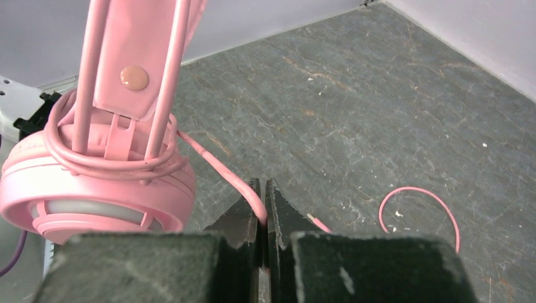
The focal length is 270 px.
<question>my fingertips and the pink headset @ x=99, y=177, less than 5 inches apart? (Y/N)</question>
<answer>Y</answer>
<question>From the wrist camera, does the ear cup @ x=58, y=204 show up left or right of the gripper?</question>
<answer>left</answer>
